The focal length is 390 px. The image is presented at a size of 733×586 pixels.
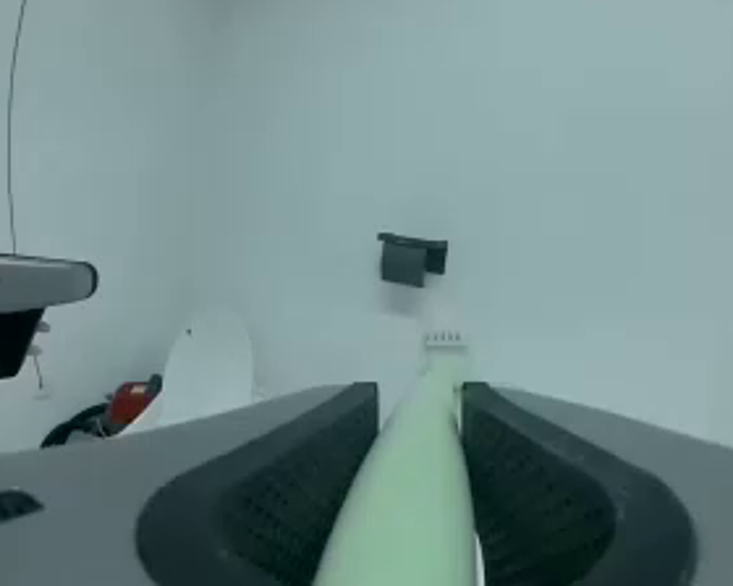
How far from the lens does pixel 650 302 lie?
84.7 cm

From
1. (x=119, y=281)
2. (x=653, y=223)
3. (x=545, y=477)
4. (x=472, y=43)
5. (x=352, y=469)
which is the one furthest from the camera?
(x=119, y=281)

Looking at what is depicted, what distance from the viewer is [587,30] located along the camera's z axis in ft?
2.663

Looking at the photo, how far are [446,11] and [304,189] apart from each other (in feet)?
2.483

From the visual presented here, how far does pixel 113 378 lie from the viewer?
57.76 inches

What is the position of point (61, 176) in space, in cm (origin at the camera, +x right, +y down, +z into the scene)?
(-104.6, -33.4, 115.5)

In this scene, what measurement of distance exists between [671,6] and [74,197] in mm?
1972

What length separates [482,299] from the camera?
1060mm

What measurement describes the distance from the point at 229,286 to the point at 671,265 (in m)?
1.468

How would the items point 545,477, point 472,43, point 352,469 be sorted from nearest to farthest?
point 545,477 → point 352,469 → point 472,43

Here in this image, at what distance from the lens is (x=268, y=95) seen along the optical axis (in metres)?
1.377

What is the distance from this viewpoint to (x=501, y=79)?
0.953 m

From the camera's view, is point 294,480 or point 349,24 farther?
point 349,24

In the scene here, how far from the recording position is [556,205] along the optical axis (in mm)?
933

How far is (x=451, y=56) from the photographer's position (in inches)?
39.95

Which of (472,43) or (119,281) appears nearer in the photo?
(472,43)

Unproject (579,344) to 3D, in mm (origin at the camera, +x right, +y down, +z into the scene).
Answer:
(538, 150, 944)

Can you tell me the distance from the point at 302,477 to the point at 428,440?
3.9 cm

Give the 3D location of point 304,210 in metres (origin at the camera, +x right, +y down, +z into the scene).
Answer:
(-0.213, -0.274, 1.326)

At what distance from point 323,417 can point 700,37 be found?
124.0 centimetres

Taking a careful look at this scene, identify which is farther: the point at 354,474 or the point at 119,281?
the point at 119,281

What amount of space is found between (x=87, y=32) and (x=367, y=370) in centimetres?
148.9

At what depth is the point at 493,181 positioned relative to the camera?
100.6cm
